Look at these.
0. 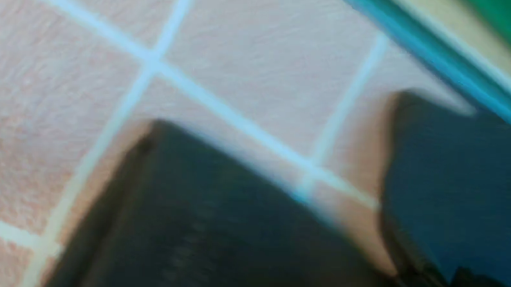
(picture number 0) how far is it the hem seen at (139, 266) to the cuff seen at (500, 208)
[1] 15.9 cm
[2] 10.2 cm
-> 2
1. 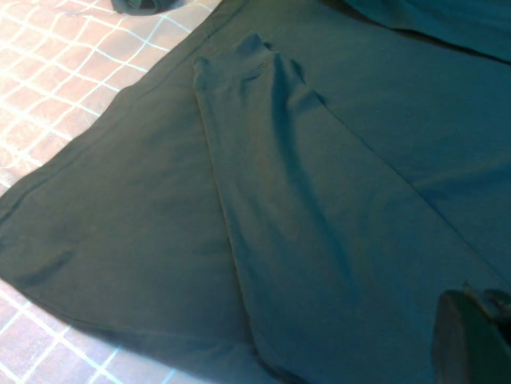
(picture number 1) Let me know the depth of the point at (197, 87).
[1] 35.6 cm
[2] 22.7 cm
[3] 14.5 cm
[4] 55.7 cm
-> 4
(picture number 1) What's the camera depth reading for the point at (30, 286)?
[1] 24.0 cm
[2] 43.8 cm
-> 2
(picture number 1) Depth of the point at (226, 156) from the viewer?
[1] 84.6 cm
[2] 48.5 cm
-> 2
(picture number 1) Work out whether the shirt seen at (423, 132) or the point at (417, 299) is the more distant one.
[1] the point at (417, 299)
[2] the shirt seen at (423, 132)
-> 2
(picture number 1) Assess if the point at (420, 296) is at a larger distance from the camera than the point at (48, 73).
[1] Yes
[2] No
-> 2
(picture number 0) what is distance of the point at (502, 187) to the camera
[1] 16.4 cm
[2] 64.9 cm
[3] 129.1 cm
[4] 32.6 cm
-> 1
